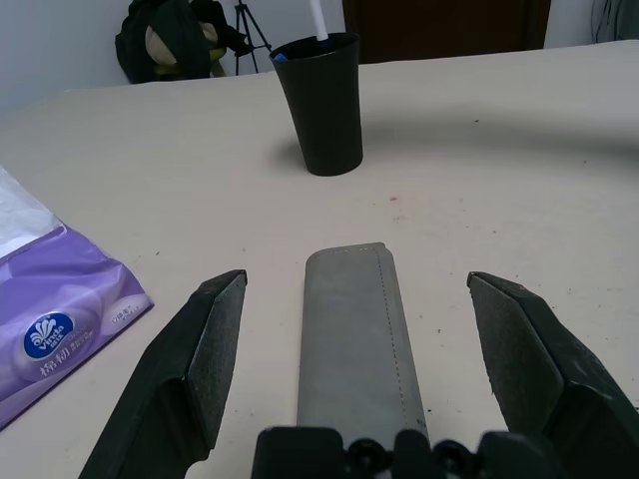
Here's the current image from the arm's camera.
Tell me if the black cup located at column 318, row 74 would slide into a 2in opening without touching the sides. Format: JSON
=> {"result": false}
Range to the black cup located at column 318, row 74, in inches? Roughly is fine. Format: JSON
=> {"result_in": 13}
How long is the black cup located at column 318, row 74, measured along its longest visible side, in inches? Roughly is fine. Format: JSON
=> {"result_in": 5}
